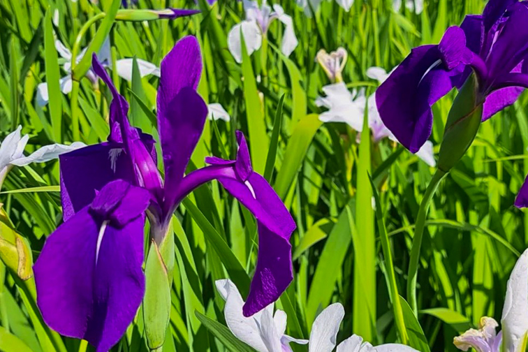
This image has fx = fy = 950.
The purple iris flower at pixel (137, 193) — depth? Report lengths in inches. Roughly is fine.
15 in
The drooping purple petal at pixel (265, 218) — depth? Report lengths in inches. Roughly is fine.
16 in
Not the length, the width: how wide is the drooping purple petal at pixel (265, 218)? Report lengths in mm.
46 mm
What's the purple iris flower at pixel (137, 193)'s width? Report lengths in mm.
129 mm
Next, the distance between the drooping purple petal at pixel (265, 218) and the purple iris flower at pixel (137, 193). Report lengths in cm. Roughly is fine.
5 cm
